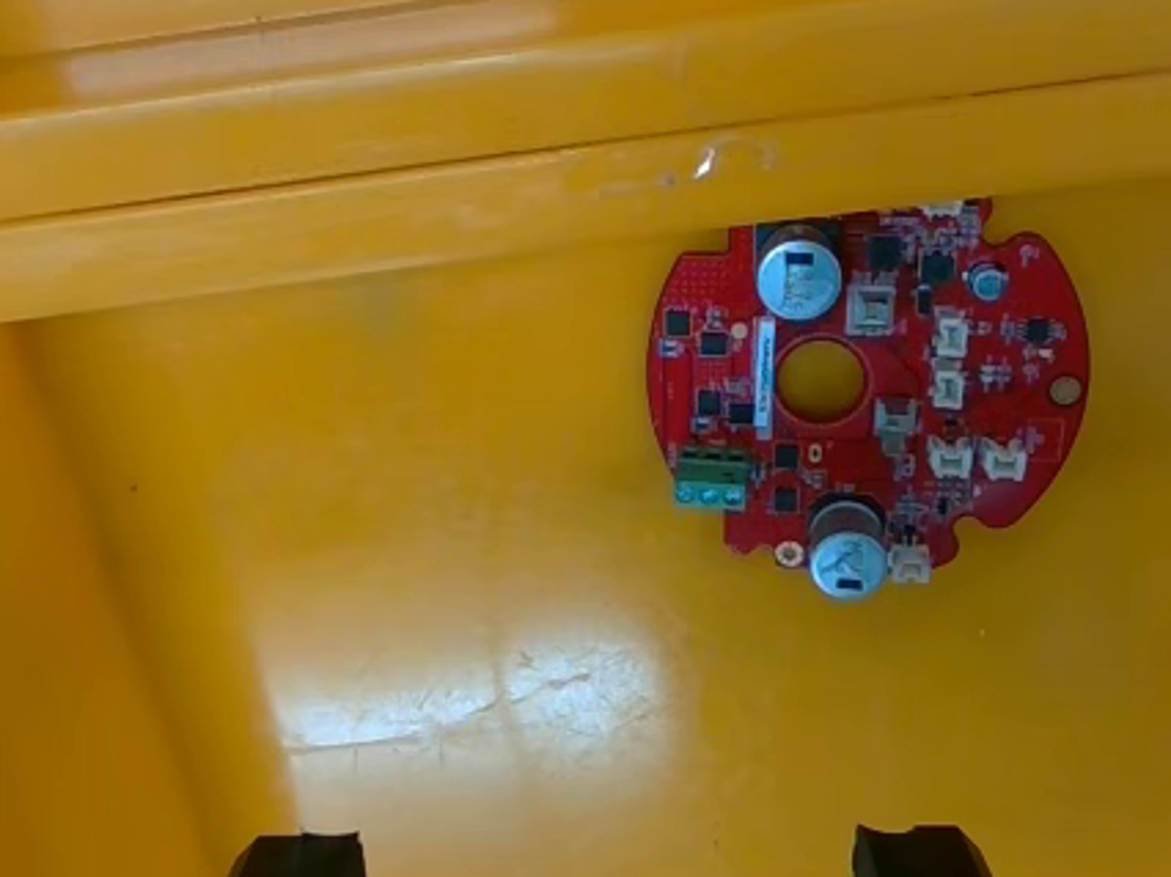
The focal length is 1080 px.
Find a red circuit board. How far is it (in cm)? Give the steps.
Position in the image: (1021, 386)
Edge pixels: (653, 416), (1088, 371)
Span in the image = √((1088 - 653)² + (416 - 371)²) = 437 px
True span ≈ 9.1 cm
Depth = focal length × true span / span in the image = 1080 × 9.1 / 437 = 22.5 cm
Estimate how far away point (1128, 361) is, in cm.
23.7
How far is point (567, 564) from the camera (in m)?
0.26
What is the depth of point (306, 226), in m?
0.16
